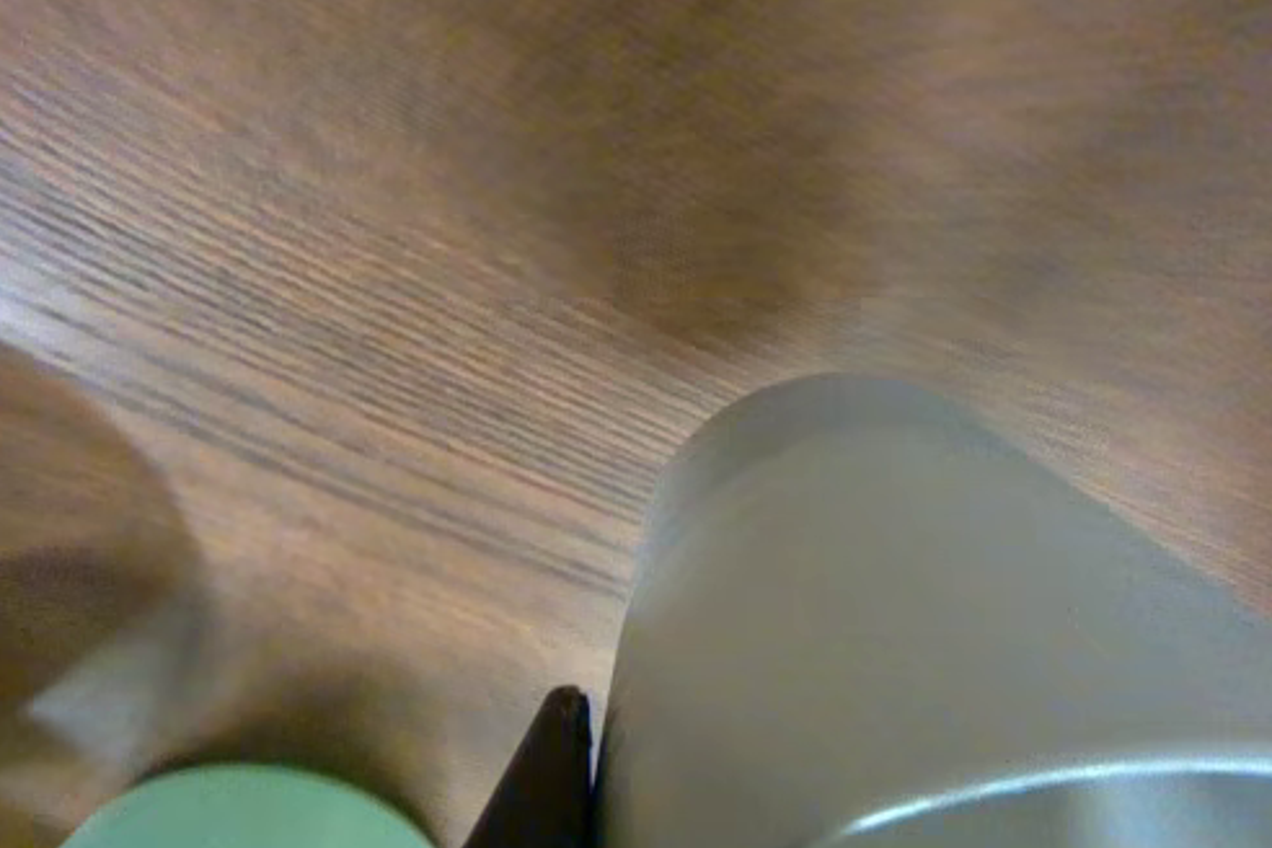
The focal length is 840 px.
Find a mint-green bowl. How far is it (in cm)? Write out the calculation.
Pixel: (231, 831)
Endpoints: (78, 831), (417, 831)
Size in pixels = 417 - 78 = 339 px
Physical size ~ 7.4 cm
Distance = focal length * physical size / size in pixels = 840 * 7.4 / 339 = 18.3 cm
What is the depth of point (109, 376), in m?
0.16
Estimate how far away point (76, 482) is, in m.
0.17
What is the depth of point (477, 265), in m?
0.15
